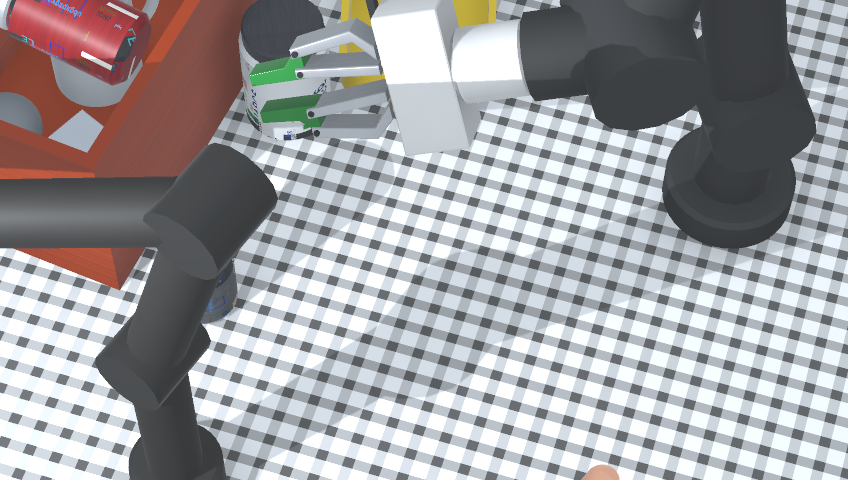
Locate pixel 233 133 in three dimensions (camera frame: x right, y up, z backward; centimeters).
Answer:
(-15.7, 8.8, -177.9)

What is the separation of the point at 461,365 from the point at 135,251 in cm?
27.4

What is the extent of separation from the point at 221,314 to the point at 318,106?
25.9 centimetres

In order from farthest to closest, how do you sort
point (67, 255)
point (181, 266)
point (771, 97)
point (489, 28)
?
point (67, 255) > point (771, 97) > point (489, 28) > point (181, 266)

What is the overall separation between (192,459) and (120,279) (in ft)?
0.67

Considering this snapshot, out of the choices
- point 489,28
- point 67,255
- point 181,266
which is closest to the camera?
point 181,266

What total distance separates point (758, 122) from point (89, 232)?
57.0 cm

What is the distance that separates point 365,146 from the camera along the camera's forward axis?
1.77 m

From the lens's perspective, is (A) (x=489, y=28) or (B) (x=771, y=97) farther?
(B) (x=771, y=97)

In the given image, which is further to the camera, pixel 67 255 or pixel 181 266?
pixel 67 255

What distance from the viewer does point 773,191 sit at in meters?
1.71

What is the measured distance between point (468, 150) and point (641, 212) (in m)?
0.15

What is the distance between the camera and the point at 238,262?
171.2 cm

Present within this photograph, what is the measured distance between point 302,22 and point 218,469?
1.194 ft

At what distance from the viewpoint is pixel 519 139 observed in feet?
5.83

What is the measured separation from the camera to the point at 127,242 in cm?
122.8

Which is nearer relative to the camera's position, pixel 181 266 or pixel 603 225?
pixel 181 266

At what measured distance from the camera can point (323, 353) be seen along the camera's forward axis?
1.67 meters

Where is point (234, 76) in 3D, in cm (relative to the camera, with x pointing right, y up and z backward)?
(-15.6, 13.5, -177.5)

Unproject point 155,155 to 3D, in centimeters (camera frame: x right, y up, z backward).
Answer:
(-20.8, 6.5, -166.5)

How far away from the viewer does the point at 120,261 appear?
1675 mm

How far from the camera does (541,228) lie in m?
1.73

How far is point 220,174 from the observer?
3.961ft
